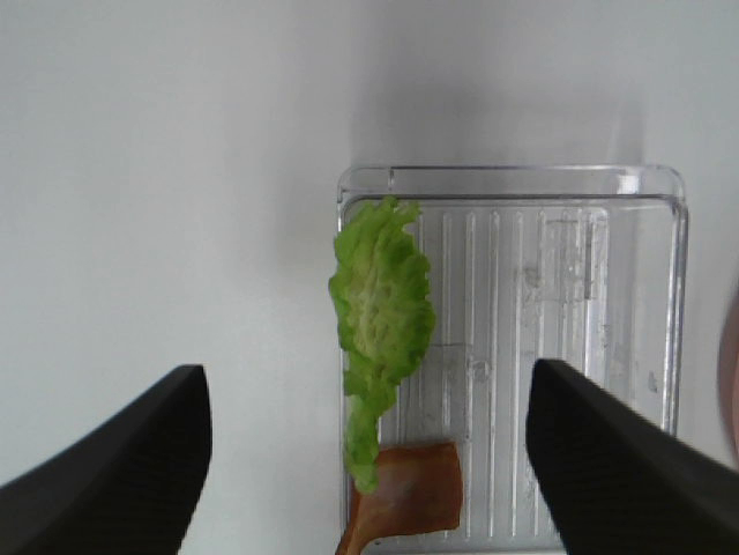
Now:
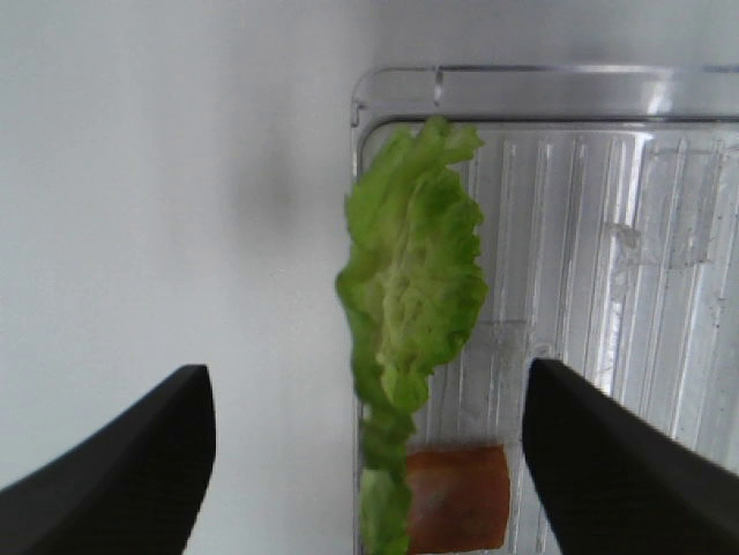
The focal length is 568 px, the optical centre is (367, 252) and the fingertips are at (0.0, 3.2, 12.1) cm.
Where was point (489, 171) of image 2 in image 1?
[433, 235]
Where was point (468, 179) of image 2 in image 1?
[419, 242]
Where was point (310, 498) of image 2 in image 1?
[305, 492]
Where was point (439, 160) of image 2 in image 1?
[392, 220]
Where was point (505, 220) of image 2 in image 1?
[446, 269]
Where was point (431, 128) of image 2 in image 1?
[386, 202]
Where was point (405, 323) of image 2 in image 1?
[377, 340]
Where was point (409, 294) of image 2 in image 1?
[379, 319]
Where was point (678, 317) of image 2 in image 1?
[575, 339]
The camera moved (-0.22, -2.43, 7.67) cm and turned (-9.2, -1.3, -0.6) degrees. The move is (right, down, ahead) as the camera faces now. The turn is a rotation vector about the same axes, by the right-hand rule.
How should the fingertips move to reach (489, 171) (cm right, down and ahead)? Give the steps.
In image 1: (433, 235)
Lens distortion: small
Without the rotation = (433, 235) rotated by (9.2, 1.3, 0.6) degrees = (448, 143)
Disparity in x = 448 - 489 = -41 px
Pixels from centre = 448 - 367 = 81 px
Depth = (focal length · move right - pixels from centre · move ahead) / disparity = (568 · (-0.22) - 81 · 7.67) / (-41) = (-124.96 - 621.27) / (-41) = -746.23 / (-41) = 18.2 cm
Right of the camera = (x - centre x) · depth / focal length = (489 - 367) · 18.2 / 568 = 3.9 cm
Down from the camera = (y - centre y) · depth / focal length = (171 - 252) · 18.2 / 568 = -2.6 cm
From the fingertips = (right, down, depth) - fingertips = (3.9, -2.6, 18.2) - (0.0, 3.2, 12.1) = (3.9, -5.8, 6.1) cm
Would the fingertips close on that exact spot? no
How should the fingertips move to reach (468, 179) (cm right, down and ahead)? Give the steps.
In image 1: (419, 242)
Lens distortion: small
Without the rotation = (419, 242) rotated by (9.2, 1.3, 0.6) degrees = (434, 150)
Disparity in x = 434 - 468 = -34 px
Pixels from centre = 434 - 367 = 67 px
Depth = (focal length · move right - pixels from centre · move ahead) / disparity = (568 · (-0.22) - 67 · 7.67) / (-34) = (-124.96 - 513.89) / (-34) = -638.85 / (-34) = 18.8 cm
Right of the camera = (x - centre x) · depth / focal length = (468 - 367) · 18.8 / 568 = 3.3 cm
Down from the camera = (y - centre y) · depth / focal length = (179 - 252) · 18.8 / 568 = -2.4 cm
From the fingertips = (right, down, depth) - fingertips = (3.3, -2.4, 18.8) - (0.0, 3.2, 12.1) = (3.3, -5.6, 6.7) cm
Would the fingertips close on that exact spot? no
